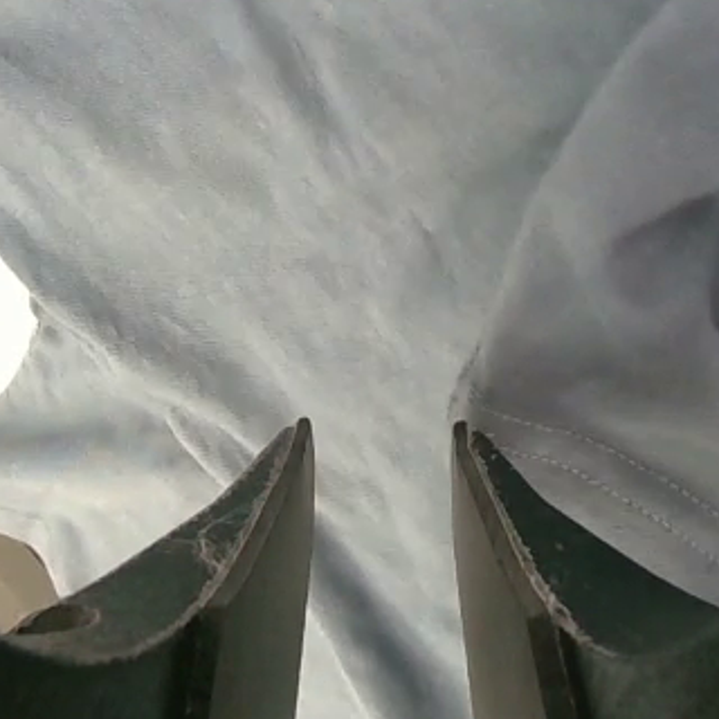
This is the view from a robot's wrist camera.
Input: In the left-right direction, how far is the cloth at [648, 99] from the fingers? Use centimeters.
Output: right: 3.8 centimeters
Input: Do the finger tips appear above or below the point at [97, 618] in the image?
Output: above
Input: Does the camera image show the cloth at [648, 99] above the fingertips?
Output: yes
